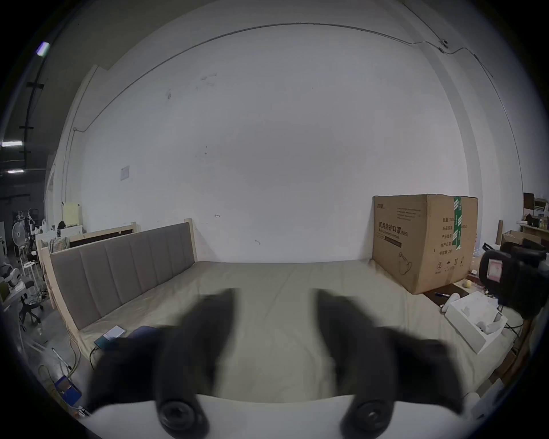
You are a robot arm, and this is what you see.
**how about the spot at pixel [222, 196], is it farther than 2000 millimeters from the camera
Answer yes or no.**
No

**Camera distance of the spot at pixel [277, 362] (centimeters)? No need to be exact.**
Approximately 36 centimeters.

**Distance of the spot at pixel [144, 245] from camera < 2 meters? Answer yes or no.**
Yes

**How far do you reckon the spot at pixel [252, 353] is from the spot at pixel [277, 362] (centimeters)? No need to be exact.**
Roughly 9 centimeters in a straight line.

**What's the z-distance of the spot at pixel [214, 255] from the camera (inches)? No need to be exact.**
I'd say 53 inches.

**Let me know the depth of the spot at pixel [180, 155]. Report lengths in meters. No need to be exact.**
It's 1.29 meters away.

